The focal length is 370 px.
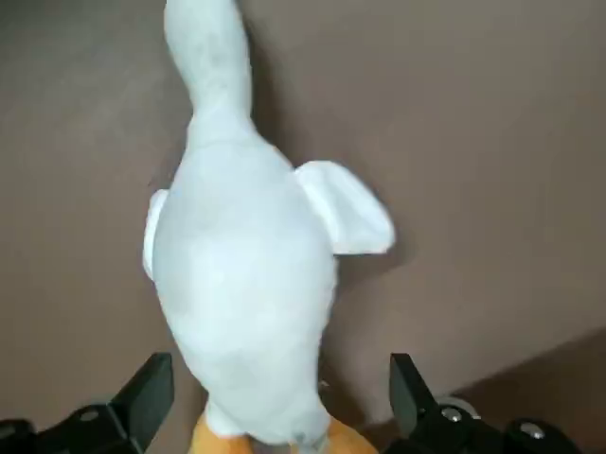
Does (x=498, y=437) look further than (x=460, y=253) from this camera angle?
No

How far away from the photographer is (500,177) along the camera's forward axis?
0.820 feet

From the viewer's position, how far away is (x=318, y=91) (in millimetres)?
251

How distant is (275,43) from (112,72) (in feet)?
0.383

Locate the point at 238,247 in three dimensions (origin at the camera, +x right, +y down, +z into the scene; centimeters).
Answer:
(-2.8, 0.8, 15.7)

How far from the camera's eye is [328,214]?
0.596ft

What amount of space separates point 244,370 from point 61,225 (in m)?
0.192

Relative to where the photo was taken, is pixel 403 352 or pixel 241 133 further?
pixel 403 352

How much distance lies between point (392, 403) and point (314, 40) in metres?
0.226

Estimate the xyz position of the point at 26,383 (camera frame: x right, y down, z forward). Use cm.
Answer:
(-21.2, 11.9, 27.9)

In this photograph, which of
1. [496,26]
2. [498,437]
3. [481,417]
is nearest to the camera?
[498,437]

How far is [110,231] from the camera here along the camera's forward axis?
266 millimetres

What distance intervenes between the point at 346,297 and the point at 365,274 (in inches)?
0.85

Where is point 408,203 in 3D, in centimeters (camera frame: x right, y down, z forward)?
(7.2, -1.7, 25.5)

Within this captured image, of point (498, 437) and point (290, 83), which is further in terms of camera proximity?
point (290, 83)

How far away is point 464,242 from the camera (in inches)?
10.03

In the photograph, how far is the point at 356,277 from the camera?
0.261 meters

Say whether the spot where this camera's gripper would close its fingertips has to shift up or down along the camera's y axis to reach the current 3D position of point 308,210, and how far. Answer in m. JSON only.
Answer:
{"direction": "up", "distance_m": 0.063}

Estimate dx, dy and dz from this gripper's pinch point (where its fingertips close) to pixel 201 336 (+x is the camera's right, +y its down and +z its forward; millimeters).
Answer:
(-37, -7, 5)

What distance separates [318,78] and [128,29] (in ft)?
0.450

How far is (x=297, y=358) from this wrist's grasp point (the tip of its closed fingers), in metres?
0.024

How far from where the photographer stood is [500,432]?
97 millimetres

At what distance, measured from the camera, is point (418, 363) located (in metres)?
0.263

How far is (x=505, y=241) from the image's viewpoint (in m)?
0.253

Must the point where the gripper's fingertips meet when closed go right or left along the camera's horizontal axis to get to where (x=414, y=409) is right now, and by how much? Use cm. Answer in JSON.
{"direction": "right", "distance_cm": 4.1}

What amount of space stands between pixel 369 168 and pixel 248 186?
115 mm

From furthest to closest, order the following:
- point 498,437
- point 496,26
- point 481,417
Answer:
1. point 481,417
2. point 496,26
3. point 498,437
